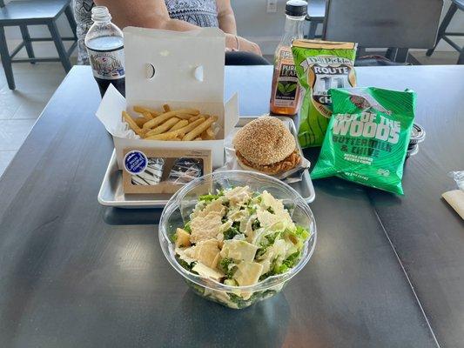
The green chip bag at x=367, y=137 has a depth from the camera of 83.8 centimetres.
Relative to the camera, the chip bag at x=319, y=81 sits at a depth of 88.9 centimetres.
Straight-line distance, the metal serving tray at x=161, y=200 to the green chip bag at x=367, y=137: 30.5 centimetres.
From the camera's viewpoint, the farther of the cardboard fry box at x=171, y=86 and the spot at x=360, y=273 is the cardboard fry box at x=171, y=86.
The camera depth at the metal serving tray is 81.3 centimetres.
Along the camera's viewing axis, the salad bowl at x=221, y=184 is 80.1 centimetres out.
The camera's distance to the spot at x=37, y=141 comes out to 93.7 centimetres.
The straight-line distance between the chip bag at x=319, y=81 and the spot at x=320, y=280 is 31.6 centimetres.
